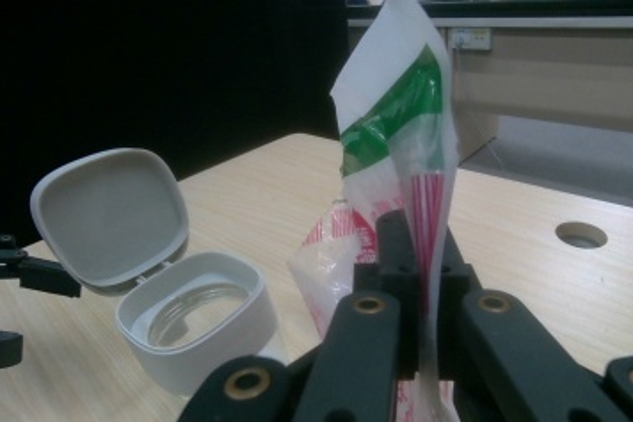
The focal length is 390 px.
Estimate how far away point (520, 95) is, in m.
1.564
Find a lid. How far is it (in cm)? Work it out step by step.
Pixel: (109, 209)
Endpoints: (78, 161), (150, 271)
Size in pixels = √((150 − 78)² + (271 − 161)²) = 131 px
Real size ≈ 7.7 cm
Distance = focal length × real size ÷ size in pixels = 390 × 7.7 ÷ 131 = 22.9 cm
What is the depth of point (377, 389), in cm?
5.1
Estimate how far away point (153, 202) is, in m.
0.245
